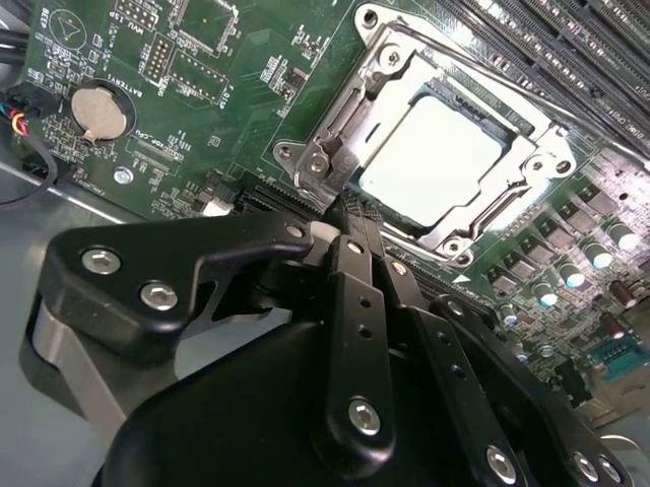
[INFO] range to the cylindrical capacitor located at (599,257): 0.172 m
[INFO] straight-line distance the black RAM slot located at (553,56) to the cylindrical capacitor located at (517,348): 0.147 m
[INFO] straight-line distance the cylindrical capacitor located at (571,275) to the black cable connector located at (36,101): 0.225 m
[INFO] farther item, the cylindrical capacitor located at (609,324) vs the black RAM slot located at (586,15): The cylindrical capacitor
